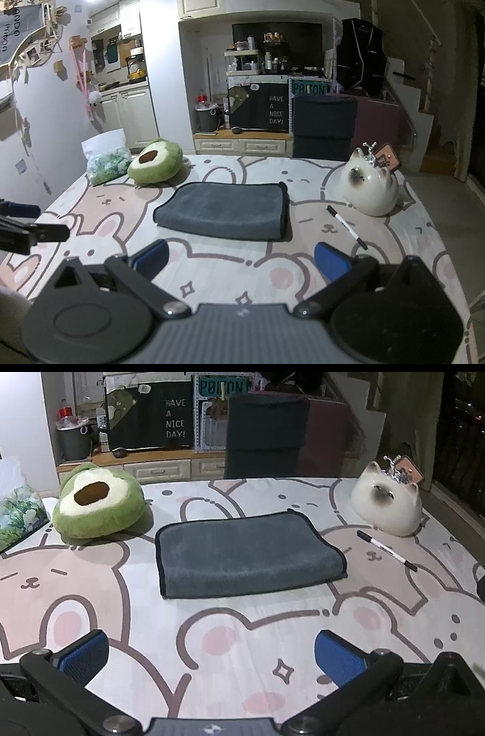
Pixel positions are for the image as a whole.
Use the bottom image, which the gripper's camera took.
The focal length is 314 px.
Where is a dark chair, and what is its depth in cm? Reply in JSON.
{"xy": [266, 434], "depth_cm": 128.6}
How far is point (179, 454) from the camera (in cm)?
217.3
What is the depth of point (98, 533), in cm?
52.4
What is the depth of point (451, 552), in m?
0.564
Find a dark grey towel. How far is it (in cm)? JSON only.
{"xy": [246, 554], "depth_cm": 51.6}
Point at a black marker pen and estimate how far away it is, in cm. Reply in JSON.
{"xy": [386, 549], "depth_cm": 55.4}
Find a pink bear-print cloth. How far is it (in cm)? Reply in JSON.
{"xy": [52, 589], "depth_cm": 45.3}
